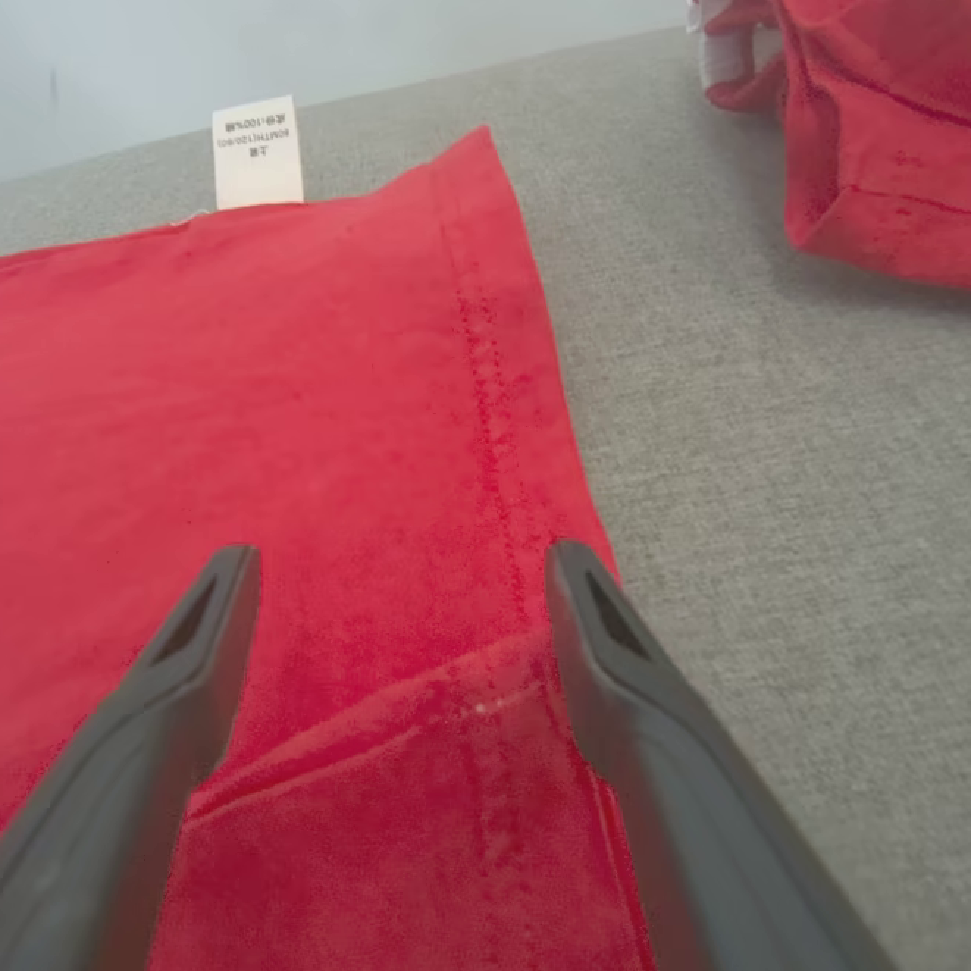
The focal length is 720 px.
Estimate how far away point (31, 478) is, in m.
0.166
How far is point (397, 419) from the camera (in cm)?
16.0
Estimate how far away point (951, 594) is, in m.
0.117
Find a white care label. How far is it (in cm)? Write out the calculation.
Position in the image: (253, 128)
Opposite edges: (215, 156), (298, 148)
Size in the image = √((298 − 215)² + (156 − 148)²) = 83 px
Real size ≈ 2.6 cm
Depth = focal length × real size / size in the image = 720 × 2.6 / 83 = 22.6 cm
